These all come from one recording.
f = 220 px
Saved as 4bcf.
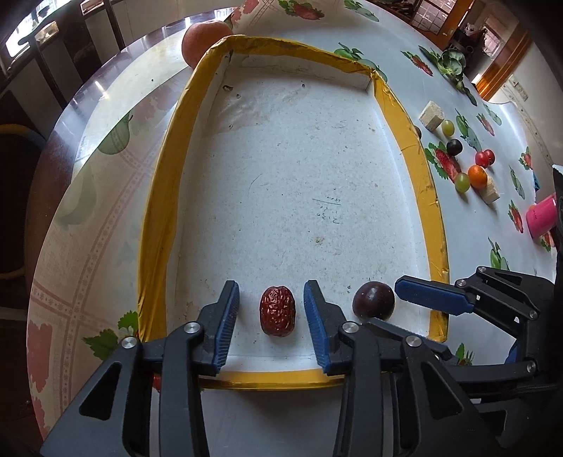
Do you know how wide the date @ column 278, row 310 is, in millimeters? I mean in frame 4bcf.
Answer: 20 millimeters.
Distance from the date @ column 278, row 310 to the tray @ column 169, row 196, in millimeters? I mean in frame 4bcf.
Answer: 87 millimeters.
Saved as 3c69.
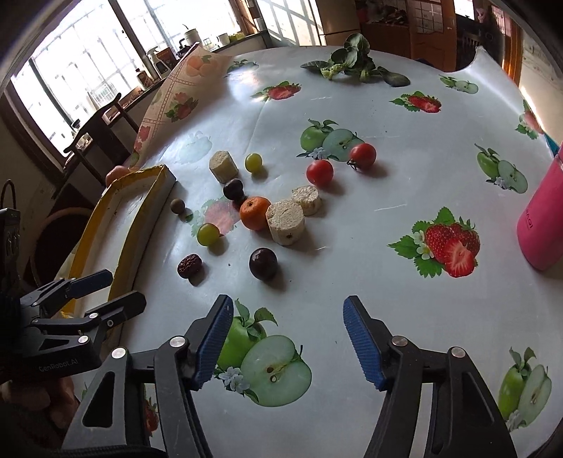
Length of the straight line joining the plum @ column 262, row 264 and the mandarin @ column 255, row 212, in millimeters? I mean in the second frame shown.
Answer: 55 millimeters.
